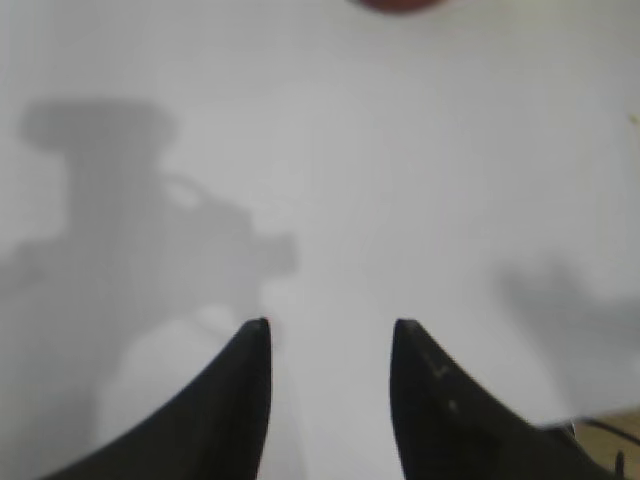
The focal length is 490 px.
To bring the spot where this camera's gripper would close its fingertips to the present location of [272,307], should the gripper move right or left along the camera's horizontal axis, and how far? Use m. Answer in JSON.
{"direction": "left", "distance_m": 0.031}

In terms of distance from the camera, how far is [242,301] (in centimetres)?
28.6

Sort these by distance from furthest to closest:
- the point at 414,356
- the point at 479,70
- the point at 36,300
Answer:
the point at 479,70 > the point at 36,300 > the point at 414,356

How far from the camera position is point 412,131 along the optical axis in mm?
315

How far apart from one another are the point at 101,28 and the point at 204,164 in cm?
10.8

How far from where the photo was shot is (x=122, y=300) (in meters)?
0.280

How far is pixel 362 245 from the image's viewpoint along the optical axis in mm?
298

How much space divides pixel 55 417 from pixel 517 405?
25.7 cm

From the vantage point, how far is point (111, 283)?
0.922 feet

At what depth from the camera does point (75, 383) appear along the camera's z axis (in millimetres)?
269

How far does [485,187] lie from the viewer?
12.30 inches

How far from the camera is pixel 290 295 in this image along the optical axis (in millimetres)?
289

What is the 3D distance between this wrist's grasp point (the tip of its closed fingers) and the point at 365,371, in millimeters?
174

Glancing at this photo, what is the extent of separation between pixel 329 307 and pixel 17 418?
177mm

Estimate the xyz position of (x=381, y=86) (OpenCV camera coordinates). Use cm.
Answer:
(4.0, -8.9, 31.9)

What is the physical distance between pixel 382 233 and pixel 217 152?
0.112 metres

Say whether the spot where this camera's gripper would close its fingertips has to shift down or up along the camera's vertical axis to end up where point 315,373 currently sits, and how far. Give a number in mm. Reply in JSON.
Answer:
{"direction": "down", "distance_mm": 50}

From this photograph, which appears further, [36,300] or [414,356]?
[36,300]

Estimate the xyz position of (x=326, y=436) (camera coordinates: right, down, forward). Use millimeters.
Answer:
(3, 119, 276)

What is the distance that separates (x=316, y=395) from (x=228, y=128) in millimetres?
167

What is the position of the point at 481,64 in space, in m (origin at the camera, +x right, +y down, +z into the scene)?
(0.107, -0.105, 0.328)

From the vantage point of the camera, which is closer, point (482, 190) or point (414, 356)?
point (414, 356)

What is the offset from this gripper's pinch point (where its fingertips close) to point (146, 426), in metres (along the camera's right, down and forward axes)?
(-0.029, -0.005, -0.046)

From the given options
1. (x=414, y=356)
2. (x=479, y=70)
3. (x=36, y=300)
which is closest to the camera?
(x=414, y=356)

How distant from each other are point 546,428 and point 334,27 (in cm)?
27.8

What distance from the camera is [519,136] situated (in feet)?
1.053

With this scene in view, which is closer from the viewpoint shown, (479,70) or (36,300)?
(36,300)
